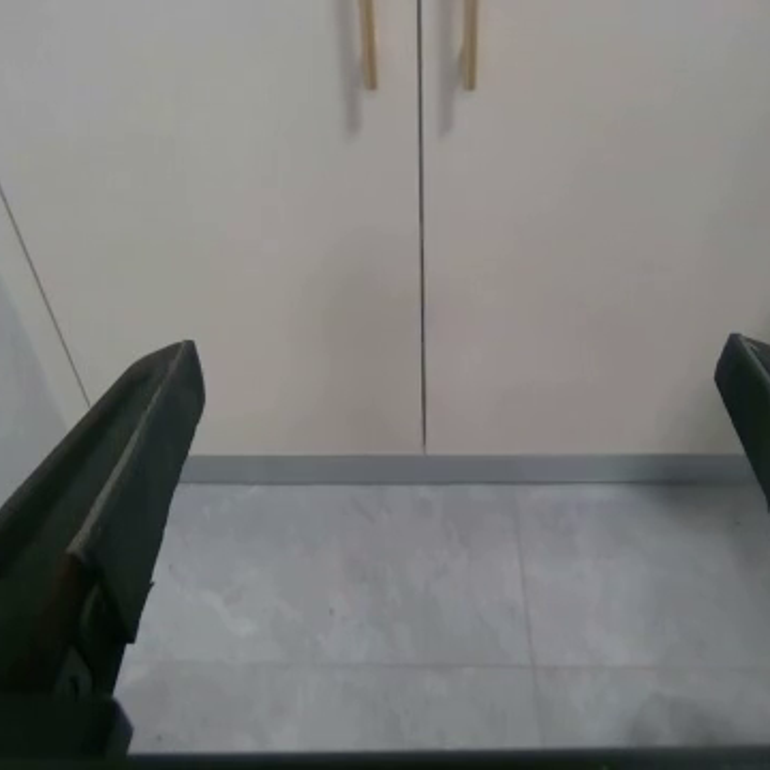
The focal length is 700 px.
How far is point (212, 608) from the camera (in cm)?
84.7
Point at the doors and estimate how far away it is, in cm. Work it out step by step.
Pixel: (223, 236)
Edge pixels: (20, 226), (418, 226)
Size in the image = 418 − 20 = 398 px
Physical size ≈ 39.0 cm
Depth = focal length × physical size / size in the image = 700 × 39.0 / 398 = 68.6 cm
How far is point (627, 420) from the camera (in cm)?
86.2
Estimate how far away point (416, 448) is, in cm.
89.6
